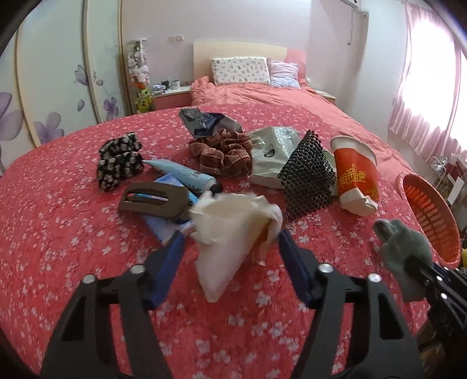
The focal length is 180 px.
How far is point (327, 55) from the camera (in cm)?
184.9
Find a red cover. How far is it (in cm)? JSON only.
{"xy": [231, 338], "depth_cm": 9.7}
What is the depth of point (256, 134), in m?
0.27
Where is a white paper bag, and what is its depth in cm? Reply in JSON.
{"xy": [229, 223], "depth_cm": 11.7}
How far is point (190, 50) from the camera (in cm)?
160.4
